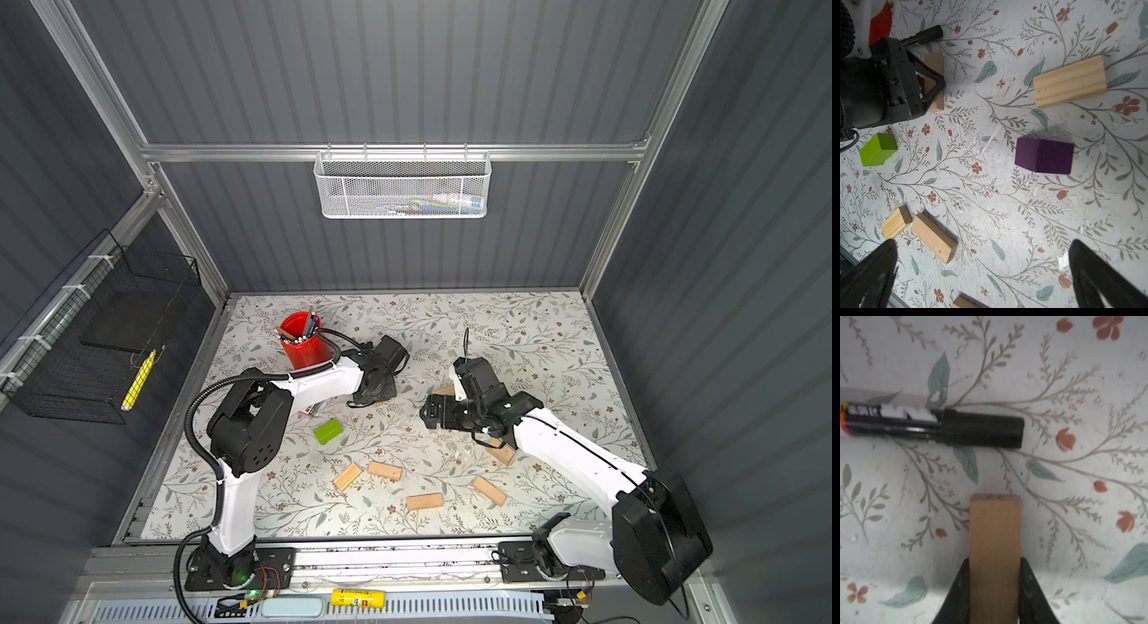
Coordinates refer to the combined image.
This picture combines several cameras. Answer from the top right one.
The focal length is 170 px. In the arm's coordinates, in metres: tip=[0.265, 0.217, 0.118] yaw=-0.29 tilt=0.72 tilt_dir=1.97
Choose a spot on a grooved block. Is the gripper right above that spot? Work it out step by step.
Grooved block: at (1069, 81)
Where the gripper would land: (1030, 205)
Error right in the picture ≈ 0.044 m
Error up in the picture ≈ 0.113 m
Picture right, in the arm's axes = (cos(yaw), sin(yaw)) = (cos(-0.29), sin(-0.29)) = (0.958, -0.286)
Picture up, in the arm's axes = (-sin(yaw), cos(yaw)) = (0.286, 0.958)
Move = error right × picture right + error up × picture up = 0.044 × (0.958, -0.286) + 0.113 × (0.286, 0.958) = (0.074, 0.096) m
Goal = tip + move = (0.265, 0.217) + (0.074, 0.096) = (0.339, 0.313) m
Distance to move = √(0.074² + 0.096²) = 0.121 m
Lined up (within 0.02 m)? 0.121 ≥ 0.02, so no
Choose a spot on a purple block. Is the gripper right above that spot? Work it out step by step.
Purple block: at (1044, 155)
Where the gripper would land: (1030, 205)
Error right in the picture ≈ 0.021 m
Error up in the picture ≈ 0.049 m
Picture right, in the arm's axes = (cos(yaw), sin(yaw)) = (cos(-0.29), sin(-0.29)) = (0.958, -0.286)
Picture up, in the arm's axes = (-sin(yaw), cos(yaw)) = (0.286, 0.958)
Move = error right × picture right + error up × picture up = 0.021 × (0.958, -0.286) + 0.049 × (0.286, 0.958) = (0.034, 0.041) m
Goal = tip + move = (0.265, 0.217) + (0.034, 0.041) = (0.299, 0.258) m
Distance to move = √(0.034² + 0.041²) = 0.053 m
Lined up (within 0.02 m)? 0.053 ≥ 0.02, so no
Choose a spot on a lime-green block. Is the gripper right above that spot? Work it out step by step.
Lime-green block: at (878, 149)
Where the gripper would land: (1030, 205)
Error right in the picture ≈ -0.231 m
Error up in the picture ≈ 0.065 m
Picture right, in the arm's axes = (cos(yaw), sin(yaw)) = (cos(-0.29), sin(-0.29)) = (0.958, -0.286)
Picture up, in the arm's axes = (-sin(yaw), cos(yaw)) = (0.286, 0.958)
Move = error right × picture right + error up × picture up = -0.231 × (0.958, -0.286) + 0.065 × (0.286, 0.958) = (-0.203, 0.128) m
Goal = tip + move = (0.265, 0.217) + (-0.203, 0.128) = (0.062, 0.345) m
Distance to move = √((-0.203)² + 0.128²) = 0.240 m
Lined up (within 0.02 m)? 0.240 ≥ 0.02, so no
